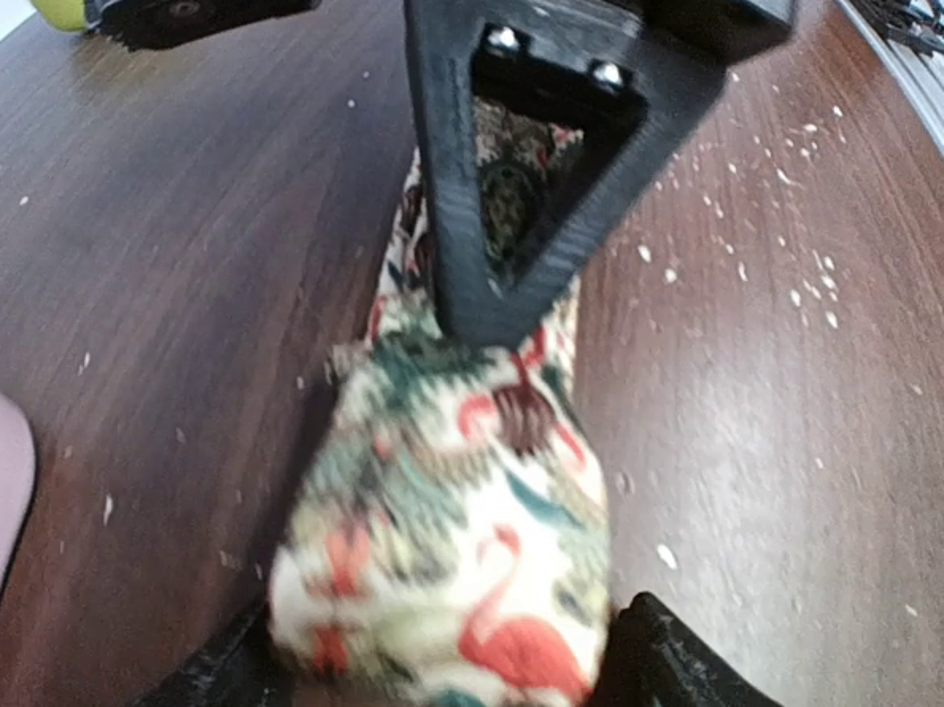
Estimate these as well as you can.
**Question:** How much higher or lower than the tool line is the loose roll at 452,555, as seen by the wrist camera, in millimeters?
**Answer:** Up by 35 millimetres

